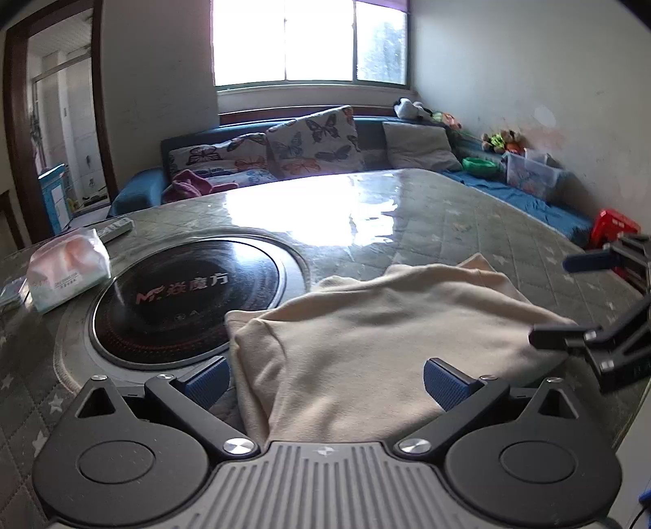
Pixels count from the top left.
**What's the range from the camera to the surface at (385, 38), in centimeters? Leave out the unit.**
231.8

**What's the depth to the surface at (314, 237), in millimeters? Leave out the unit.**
399

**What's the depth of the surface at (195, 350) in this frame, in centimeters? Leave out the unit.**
23.9

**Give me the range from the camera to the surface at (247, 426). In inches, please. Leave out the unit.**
6.7

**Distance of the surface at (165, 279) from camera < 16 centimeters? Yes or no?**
no

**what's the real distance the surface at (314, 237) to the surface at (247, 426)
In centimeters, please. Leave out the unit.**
27.7

